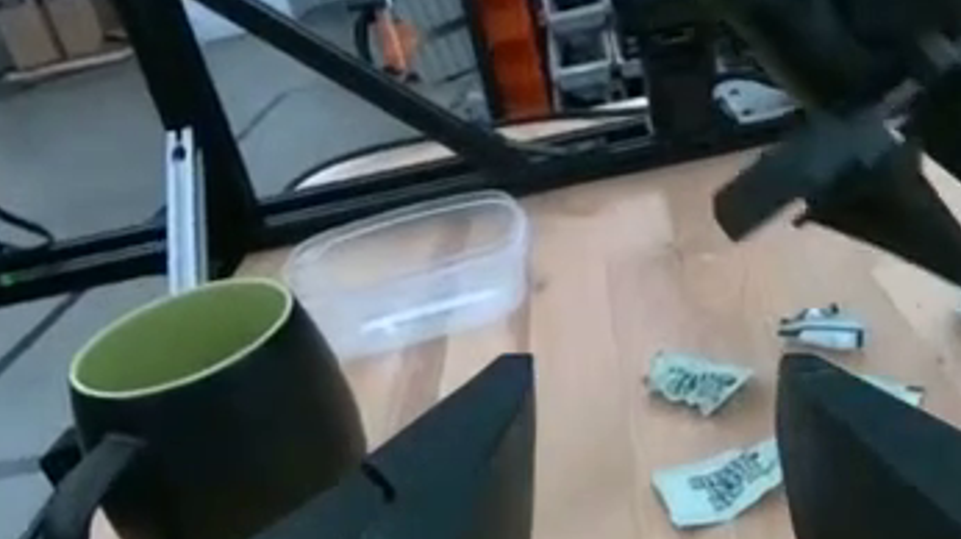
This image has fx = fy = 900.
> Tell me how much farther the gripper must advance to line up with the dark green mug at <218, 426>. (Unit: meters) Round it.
0.17 m or so.
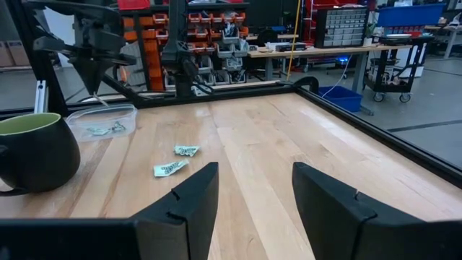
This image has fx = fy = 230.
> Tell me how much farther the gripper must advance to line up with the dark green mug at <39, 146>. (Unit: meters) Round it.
0.20 m or so.
